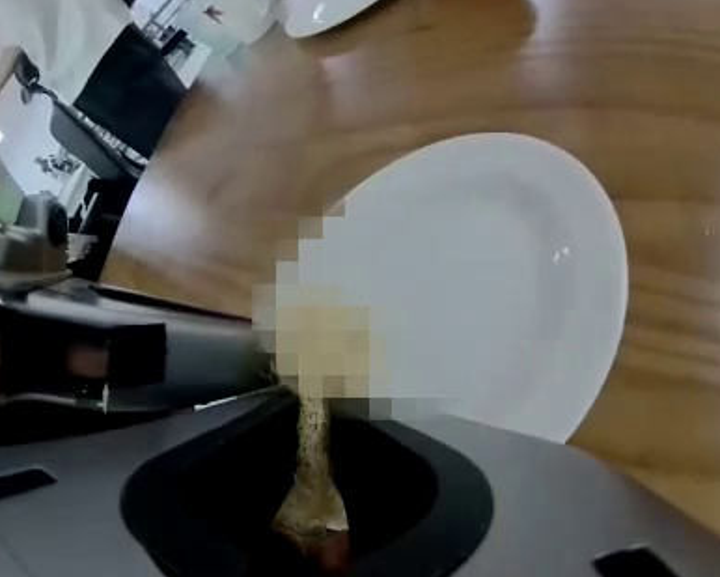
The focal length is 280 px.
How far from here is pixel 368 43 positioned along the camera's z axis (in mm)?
167

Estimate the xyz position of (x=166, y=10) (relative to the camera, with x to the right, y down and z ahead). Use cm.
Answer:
(-223.2, -328.4, 191.7)

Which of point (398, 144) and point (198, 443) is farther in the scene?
point (398, 144)

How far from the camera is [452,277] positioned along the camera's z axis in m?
0.109

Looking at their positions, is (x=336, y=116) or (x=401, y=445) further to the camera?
(x=336, y=116)

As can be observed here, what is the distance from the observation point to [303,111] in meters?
0.182

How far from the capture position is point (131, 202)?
34.6 cm

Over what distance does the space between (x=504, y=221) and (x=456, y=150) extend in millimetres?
37

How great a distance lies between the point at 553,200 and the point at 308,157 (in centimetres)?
13.9

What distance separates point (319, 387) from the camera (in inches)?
4.43

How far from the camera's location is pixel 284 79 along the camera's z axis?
209mm

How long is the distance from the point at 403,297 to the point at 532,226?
5.5 centimetres

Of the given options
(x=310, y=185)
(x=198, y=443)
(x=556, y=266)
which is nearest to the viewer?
(x=198, y=443)

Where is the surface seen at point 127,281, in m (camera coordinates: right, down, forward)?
(-0.274, -0.001, 0.272)

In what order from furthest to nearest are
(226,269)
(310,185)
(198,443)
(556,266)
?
1. (226,269)
2. (310,185)
3. (556,266)
4. (198,443)

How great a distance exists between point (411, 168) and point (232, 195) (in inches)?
5.81

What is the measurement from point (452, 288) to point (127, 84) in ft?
2.773

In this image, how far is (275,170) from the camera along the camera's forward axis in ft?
0.590

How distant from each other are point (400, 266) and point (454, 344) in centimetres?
3.8

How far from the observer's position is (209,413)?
0.080 m

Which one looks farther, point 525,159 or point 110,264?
point 110,264

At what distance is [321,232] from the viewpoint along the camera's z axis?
0.145 metres

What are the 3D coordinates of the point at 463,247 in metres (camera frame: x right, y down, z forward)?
(0.041, -0.015, 0.109)
